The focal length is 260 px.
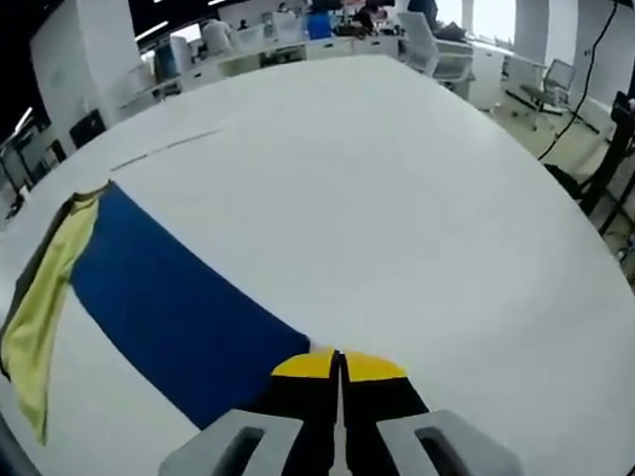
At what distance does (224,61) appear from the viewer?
175.3 cm

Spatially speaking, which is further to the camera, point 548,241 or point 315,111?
point 315,111

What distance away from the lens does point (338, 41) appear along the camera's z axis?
166.6 cm

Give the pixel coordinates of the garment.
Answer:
(42, 299)

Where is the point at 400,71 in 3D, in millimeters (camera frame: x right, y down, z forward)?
(210, -442, 548)

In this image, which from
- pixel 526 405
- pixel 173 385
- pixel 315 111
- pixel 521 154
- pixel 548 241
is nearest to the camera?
pixel 526 405

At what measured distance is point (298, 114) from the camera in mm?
383

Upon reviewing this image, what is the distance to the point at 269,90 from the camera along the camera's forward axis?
53.7cm

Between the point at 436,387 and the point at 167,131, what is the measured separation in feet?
2.132

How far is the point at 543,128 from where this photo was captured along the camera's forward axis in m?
1.761

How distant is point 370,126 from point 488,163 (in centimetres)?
16.0

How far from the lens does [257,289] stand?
171 millimetres

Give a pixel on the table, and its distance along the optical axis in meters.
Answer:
(442,214), 0.190 meters

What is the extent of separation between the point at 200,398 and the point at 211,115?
1.749 feet

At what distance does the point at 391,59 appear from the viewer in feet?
2.280

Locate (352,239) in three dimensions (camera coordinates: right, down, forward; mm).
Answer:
(26, 1, 188)

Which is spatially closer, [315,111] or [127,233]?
[127,233]

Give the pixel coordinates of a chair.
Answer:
(556,76)

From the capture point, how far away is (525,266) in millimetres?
142

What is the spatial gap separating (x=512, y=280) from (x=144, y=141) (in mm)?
703

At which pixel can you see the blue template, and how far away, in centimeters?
(163, 299), 17.5 centimeters
